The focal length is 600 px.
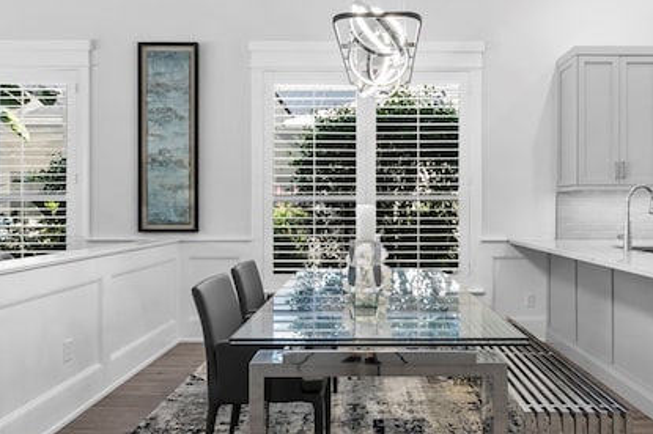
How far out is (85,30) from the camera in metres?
5.10

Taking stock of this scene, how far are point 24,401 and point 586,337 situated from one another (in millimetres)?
3368

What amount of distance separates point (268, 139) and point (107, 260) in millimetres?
1770

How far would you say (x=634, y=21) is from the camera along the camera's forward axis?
4.77 m

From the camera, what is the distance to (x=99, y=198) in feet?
16.8

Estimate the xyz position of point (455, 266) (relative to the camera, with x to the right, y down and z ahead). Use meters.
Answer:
(1.08, 0.41, 4.92)

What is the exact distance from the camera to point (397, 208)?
4.94 meters

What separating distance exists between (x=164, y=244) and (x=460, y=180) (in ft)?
7.90

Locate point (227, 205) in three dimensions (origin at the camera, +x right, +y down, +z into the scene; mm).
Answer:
(-812, -100, 5069)

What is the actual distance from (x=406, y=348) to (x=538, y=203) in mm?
3382

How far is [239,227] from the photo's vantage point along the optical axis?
5064mm

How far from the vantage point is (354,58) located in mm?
2870

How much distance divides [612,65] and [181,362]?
3878mm

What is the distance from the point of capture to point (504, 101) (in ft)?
15.9

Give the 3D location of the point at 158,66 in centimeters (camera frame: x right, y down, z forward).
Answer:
(-137, -123, 502)

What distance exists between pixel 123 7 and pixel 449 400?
4018mm

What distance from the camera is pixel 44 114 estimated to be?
516 cm

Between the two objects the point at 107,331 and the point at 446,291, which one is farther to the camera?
the point at 107,331

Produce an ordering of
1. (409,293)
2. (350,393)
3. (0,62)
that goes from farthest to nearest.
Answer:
(0,62) > (350,393) > (409,293)

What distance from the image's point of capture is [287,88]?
4970 mm

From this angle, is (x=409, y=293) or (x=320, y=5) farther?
(x=320, y=5)

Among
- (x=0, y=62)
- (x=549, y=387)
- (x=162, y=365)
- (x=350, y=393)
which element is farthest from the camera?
(x=0, y=62)

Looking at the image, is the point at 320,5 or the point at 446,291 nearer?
the point at 446,291
